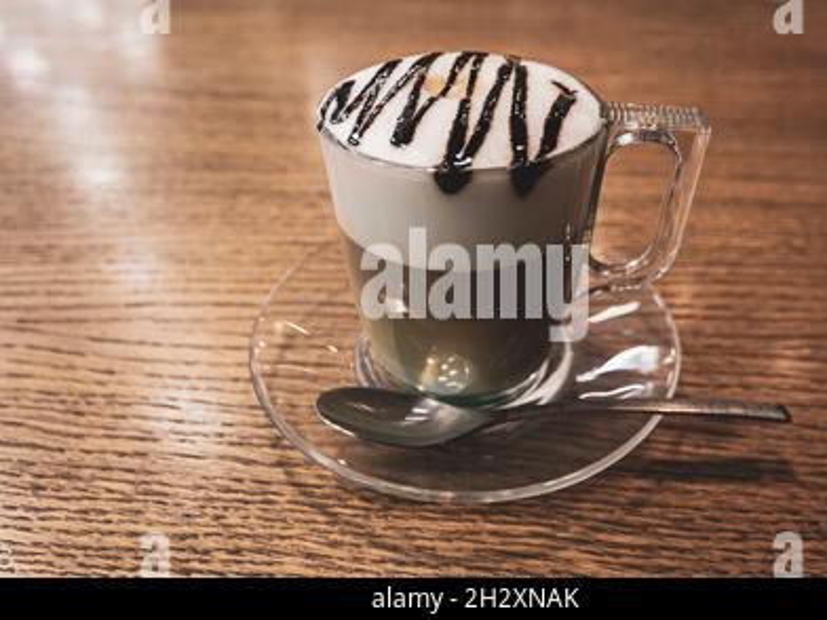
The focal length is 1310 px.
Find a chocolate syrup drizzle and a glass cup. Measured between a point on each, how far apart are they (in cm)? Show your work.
Chocolate syrup drizzle: at (458, 129), depth: about 37.9 cm
Glass cup: at (475, 220), depth: about 38.4 cm
Difference across the image: about 2.6 cm
Depth difference = 38.4 - 37.9 = 0.5 cm
Total distance = sqrt(difference across the image^2 + depth difference^2) = sqrt(2.6^2 + 0.5^2) = 2.6 cm
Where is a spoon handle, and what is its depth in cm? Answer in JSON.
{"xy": [667, 408], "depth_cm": 40.6}
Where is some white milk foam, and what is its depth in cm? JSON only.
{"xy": [450, 104], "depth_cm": 38.8}
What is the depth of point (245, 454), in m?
0.405
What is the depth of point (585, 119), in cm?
39.2
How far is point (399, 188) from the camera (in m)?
0.381
